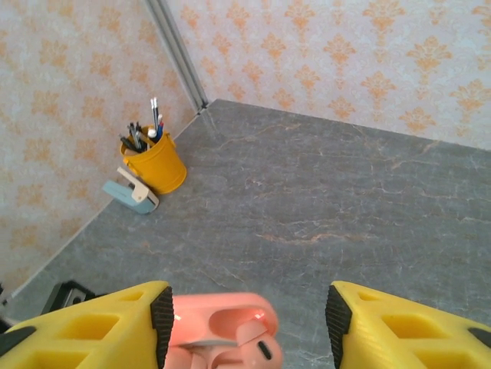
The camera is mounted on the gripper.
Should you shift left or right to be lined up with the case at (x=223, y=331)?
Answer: left
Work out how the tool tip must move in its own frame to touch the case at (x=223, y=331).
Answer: 1.1 cm left; 4.5 cm down; 2.2 cm forward
